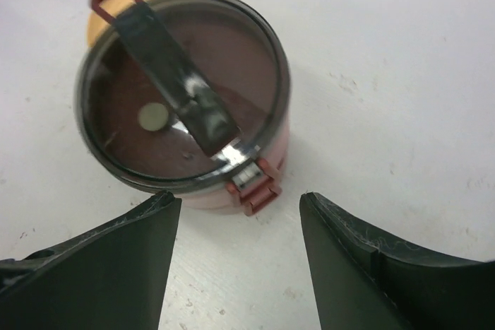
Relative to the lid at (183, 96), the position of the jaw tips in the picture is lower.
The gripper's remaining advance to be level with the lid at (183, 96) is 4.6 centimetres.
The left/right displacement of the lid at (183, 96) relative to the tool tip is 2.9 centimetres left.
